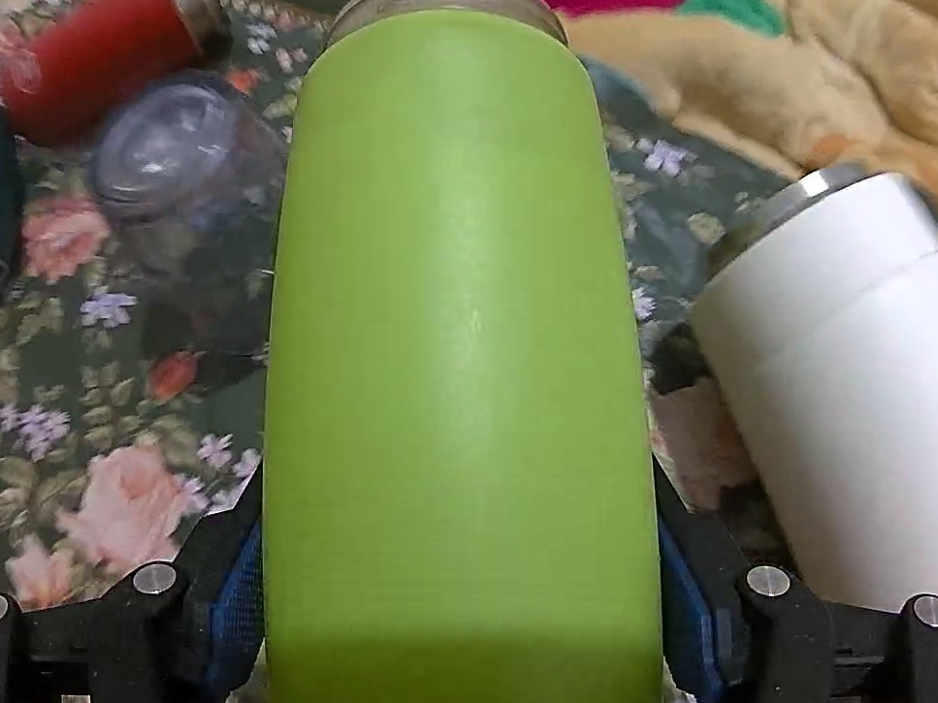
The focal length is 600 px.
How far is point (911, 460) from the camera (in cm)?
10.9
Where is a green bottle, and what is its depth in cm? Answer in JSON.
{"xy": [458, 522], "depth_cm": 7.2}
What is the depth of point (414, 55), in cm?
9.3
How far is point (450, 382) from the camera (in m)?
0.08
